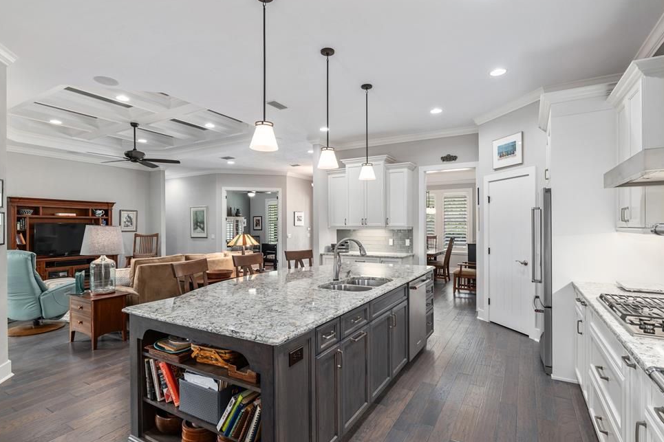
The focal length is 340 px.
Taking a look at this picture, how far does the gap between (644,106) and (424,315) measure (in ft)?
7.86

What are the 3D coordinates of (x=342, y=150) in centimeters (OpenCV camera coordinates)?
(19, -131, 628)

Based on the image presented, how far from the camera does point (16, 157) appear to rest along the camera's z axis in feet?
21.4

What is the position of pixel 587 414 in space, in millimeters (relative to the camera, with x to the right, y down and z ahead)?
(1822, 1386, 2384)

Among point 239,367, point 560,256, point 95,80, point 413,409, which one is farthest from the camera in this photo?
point 95,80

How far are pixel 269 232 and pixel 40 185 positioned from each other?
7.21 meters

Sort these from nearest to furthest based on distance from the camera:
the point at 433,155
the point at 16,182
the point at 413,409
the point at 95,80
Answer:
the point at 413,409 < the point at 95,80 < the point at 433,155 < the point at 16,182

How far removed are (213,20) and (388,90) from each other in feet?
6.64

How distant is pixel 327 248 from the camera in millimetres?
6103

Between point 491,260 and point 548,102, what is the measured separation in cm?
229

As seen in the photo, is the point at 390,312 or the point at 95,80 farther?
the point at 95,80

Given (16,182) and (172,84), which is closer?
(172,84)

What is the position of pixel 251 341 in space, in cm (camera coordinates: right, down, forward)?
(-37, 56, 155)

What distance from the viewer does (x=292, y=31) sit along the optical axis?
266cm

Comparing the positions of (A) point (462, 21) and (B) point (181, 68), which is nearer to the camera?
(A) point (462, 21)

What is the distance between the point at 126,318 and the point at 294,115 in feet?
11.0

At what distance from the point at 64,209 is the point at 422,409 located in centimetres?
814

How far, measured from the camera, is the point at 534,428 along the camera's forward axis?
7.31 feet

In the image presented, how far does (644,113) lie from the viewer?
213cm

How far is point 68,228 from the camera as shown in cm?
723

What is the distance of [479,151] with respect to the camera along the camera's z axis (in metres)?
4.90

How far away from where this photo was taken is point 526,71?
3392 mm

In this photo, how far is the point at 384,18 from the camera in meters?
2.51
